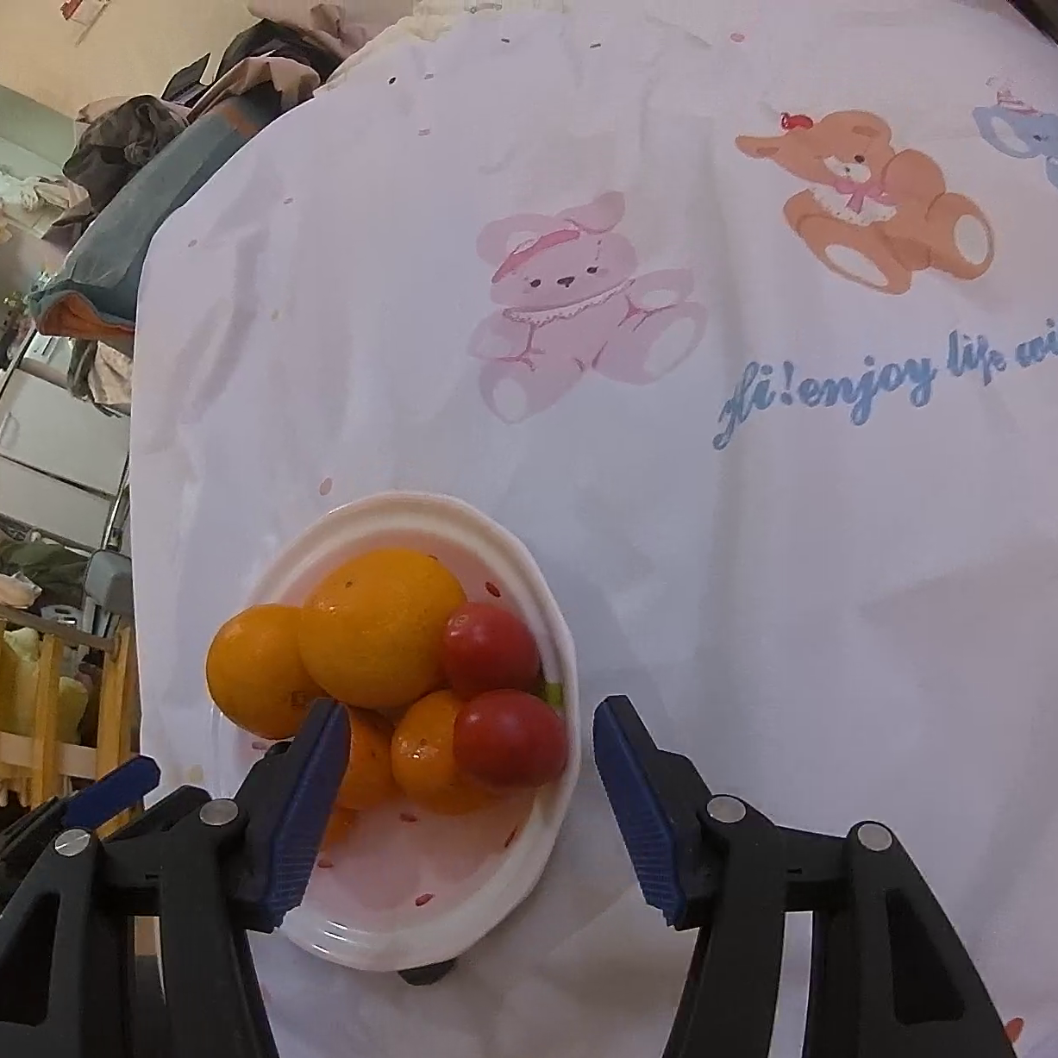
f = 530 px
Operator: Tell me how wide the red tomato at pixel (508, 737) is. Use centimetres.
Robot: 3.3
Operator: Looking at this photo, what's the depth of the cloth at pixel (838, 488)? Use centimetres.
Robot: 13.3
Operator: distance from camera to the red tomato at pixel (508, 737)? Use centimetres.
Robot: 14.1
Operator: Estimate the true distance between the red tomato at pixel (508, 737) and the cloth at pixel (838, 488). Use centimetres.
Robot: 12.4
